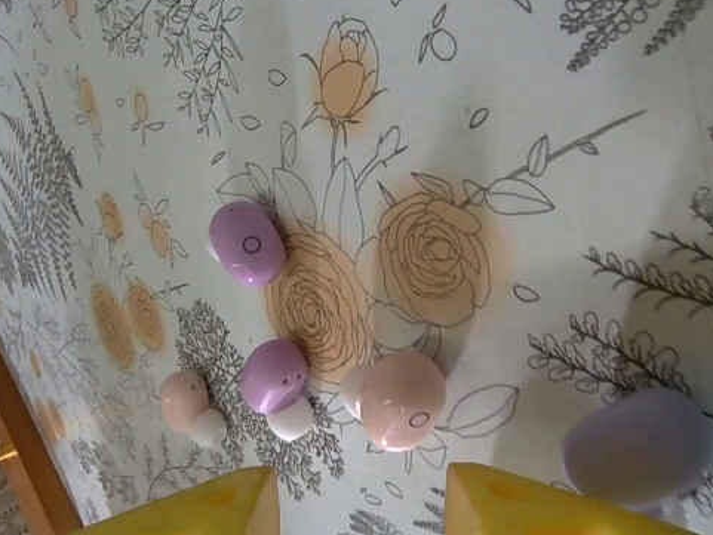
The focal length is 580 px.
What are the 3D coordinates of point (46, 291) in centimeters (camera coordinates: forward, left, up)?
(31.3, 16.9, -1.3)

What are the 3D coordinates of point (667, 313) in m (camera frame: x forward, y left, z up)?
(0.081, -0.044, -0.006)

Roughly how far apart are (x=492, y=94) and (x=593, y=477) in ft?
0.199

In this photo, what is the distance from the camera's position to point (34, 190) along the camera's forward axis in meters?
0.279

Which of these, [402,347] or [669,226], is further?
[402,347]

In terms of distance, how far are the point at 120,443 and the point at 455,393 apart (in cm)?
23.2

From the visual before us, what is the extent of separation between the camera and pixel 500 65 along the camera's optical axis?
3.52 inches

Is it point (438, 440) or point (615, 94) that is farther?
point (438, 440)

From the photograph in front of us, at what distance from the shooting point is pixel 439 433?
121 millimetres

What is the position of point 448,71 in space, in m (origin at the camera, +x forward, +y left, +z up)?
(0.096, -0.015, 0.033)

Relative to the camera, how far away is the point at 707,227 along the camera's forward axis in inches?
2.93

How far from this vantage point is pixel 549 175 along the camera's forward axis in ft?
0.290

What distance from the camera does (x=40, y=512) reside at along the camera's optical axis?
0.427 m

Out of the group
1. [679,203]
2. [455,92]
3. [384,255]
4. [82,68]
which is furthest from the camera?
[82,68]

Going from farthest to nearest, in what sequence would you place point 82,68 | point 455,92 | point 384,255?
point 82,68 → point 384,255 → point 455,92

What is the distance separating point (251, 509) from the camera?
7.5cm

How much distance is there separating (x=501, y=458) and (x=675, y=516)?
31mm

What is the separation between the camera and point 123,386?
0.859ft

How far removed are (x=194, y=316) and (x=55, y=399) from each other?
0.781ft

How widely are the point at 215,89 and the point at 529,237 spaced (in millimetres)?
92

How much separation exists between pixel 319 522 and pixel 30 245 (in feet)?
0.779

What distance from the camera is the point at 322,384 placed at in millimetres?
147

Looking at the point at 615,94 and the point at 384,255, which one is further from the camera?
the point at 384,255
